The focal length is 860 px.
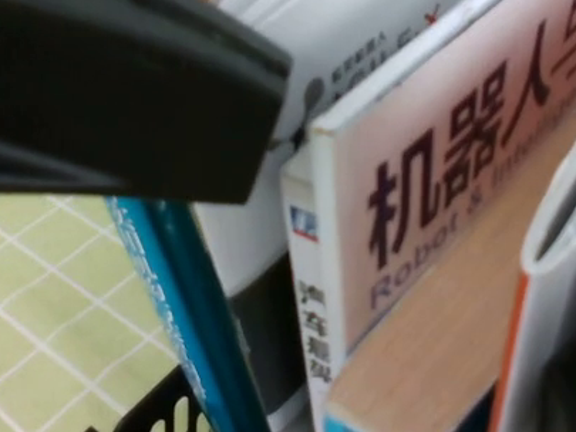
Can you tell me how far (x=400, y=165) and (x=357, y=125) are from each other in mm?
19

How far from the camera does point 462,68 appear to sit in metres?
0.14

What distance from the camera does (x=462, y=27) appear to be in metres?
0.14

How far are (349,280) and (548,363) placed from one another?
4.6 centimetres

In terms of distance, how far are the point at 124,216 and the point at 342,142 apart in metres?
0.16

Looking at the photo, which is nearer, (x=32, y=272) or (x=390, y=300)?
(x=390, y=300)

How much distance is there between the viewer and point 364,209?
0.465 feet

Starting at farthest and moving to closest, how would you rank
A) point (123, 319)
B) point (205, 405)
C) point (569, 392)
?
point (123, 319)
point (205, 405)
point (569, 392)

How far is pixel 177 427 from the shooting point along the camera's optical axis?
0.35 m

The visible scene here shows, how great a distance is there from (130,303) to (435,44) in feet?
1.28

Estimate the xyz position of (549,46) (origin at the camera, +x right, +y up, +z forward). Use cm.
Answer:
(5.1, 3.3, 16.6)

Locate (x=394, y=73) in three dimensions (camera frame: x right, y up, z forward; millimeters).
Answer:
(16, 22, 129)

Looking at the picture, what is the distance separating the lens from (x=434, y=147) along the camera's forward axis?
14.9 cm

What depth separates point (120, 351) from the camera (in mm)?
473

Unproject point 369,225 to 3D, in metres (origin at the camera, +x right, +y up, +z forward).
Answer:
(0.014, -0.002, 0.146)

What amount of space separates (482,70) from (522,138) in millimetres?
35

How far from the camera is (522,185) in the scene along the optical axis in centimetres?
18.6

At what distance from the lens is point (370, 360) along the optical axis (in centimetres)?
16.3

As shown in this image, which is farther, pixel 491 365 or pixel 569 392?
pixel 491 365

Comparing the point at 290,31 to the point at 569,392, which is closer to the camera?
the point at 569,392

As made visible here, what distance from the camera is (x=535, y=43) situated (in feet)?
0.53

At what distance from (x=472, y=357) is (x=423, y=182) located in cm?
3.4

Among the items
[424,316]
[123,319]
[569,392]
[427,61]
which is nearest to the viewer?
[569,392]
